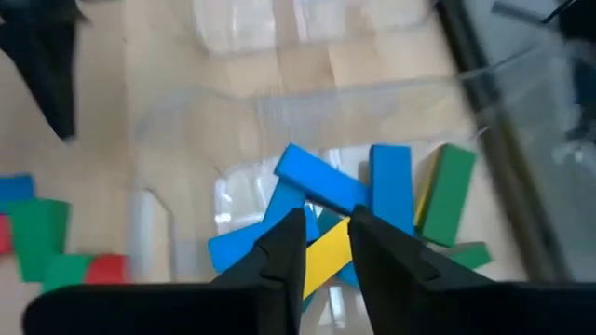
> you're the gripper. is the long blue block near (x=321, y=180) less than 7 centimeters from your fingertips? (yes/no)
no
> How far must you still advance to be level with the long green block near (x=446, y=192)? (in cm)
10.6 centimeters
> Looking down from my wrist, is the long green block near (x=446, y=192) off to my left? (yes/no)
no
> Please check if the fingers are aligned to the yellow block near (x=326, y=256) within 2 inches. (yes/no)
no
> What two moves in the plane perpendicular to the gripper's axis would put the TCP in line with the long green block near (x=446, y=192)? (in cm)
right: 9.8 centimeters; down: 3.8 centimeters
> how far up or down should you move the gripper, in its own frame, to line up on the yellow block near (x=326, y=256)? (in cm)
down: 7.3 centimeters
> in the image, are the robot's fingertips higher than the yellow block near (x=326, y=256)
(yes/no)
yes
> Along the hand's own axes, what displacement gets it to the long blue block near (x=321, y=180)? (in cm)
right: 0.6 centimeters; down: 3.0 centimeters; forward: 10.9 centimeters
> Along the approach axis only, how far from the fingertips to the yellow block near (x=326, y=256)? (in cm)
7.7 centimeters
